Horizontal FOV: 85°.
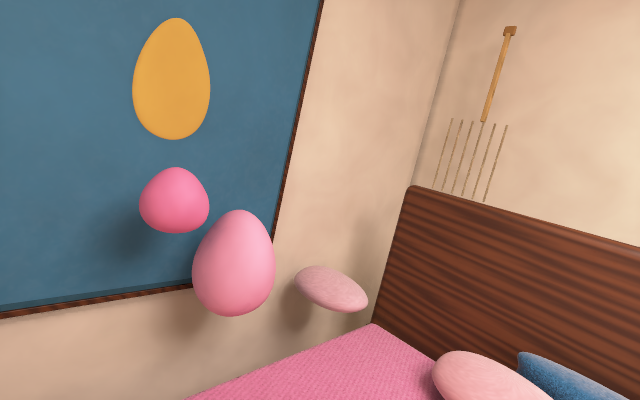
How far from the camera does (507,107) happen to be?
1.946 metres

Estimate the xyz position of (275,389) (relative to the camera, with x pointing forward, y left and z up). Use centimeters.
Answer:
(103.9, 13.3, -56.5)

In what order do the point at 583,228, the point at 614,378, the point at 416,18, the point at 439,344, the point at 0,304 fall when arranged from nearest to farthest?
the point at 0,304 → the point at 614,378 → the point at 439,344 → the point at 583,228 → the point at 416,18

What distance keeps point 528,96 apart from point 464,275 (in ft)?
3.581

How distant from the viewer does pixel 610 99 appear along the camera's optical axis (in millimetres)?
1645

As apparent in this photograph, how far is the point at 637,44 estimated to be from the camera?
5.207 feet

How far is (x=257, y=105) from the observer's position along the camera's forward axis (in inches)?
51.16

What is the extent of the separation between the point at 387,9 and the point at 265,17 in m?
0.765

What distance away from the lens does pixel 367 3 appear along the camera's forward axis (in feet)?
5.234

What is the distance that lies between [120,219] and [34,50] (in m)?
0.484

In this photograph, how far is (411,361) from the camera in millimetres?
1348

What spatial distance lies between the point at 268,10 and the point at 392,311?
1413 millimetres

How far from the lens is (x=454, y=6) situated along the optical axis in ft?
6.961

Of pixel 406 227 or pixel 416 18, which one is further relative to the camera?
pixel 416 18

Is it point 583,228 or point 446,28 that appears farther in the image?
point 446,28

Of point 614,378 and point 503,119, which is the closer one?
point 614,378

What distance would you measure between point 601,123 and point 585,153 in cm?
15.1

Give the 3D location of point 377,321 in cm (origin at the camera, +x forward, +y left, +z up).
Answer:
(176.5, -29.2, -61.6)

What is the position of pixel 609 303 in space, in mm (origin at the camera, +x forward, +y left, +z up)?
(1158, -963, -344)

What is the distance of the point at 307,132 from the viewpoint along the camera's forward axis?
5.095ft

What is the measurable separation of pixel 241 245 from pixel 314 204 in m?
0.729

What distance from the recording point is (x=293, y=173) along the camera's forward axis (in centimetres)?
156.1

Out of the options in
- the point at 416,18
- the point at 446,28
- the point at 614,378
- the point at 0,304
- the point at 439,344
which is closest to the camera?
the point at 0,304
